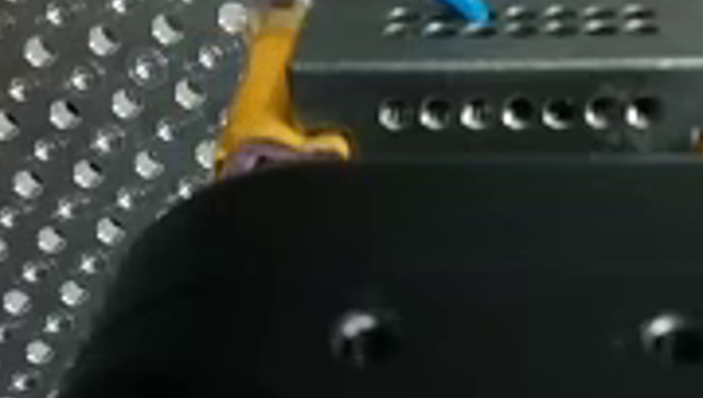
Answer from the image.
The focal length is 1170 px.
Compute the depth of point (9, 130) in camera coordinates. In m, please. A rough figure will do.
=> 0.38
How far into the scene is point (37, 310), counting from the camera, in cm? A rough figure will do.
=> 41
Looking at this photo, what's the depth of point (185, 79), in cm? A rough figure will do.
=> 36
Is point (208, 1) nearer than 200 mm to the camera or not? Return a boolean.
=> false
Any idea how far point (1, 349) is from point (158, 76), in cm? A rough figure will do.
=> 12
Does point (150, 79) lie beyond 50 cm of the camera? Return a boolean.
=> false
